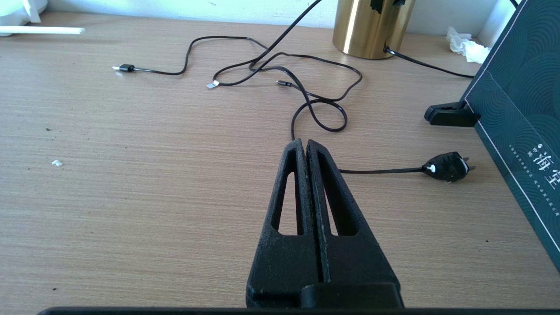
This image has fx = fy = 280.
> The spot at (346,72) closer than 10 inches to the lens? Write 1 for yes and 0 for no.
0
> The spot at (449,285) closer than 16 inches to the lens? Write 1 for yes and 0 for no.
1
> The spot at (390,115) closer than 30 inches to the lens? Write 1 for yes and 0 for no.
1
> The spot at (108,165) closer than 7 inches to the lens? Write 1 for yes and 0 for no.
0
